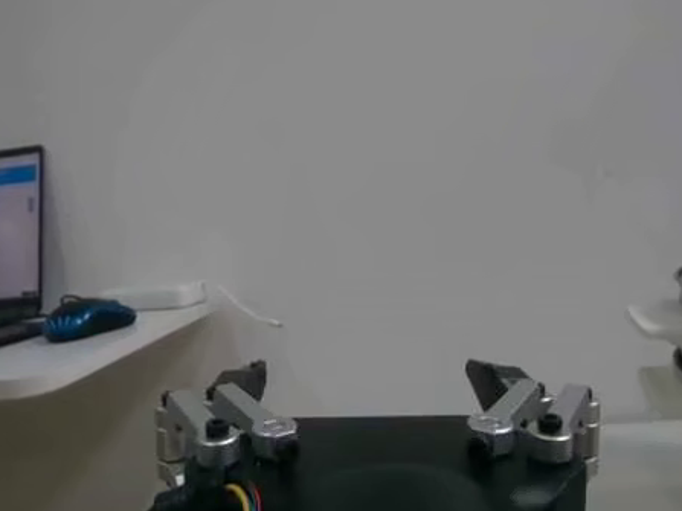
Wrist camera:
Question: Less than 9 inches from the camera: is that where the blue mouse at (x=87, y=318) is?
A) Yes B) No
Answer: B

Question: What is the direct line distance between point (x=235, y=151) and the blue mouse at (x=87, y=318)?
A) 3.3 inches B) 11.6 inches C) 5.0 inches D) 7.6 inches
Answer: B

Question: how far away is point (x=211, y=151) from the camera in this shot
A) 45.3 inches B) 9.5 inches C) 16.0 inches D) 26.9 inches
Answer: D

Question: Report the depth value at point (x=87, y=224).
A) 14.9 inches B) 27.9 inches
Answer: B

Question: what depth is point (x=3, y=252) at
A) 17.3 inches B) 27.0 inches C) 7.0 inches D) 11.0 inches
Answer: B

